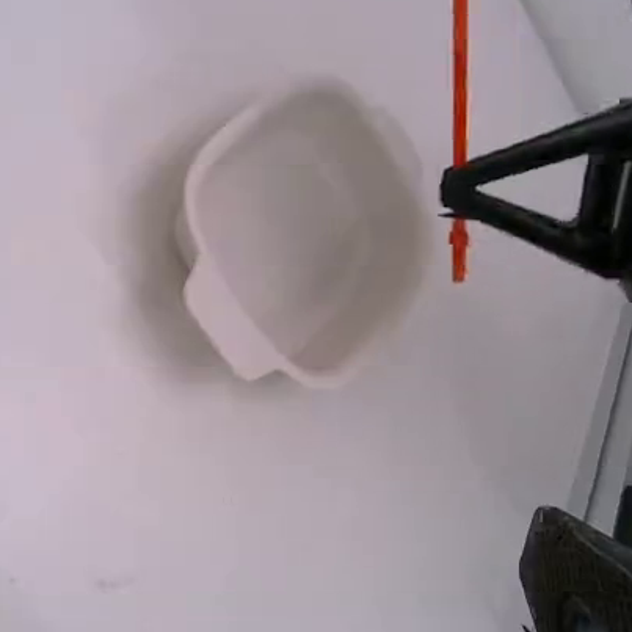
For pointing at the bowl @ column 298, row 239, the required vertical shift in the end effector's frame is down.
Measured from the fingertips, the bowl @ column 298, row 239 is 0.304 m away.
